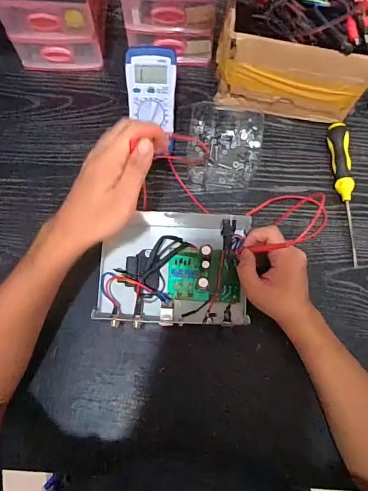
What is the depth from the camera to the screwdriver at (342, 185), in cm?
54.1
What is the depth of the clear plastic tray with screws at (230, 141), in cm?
56.5
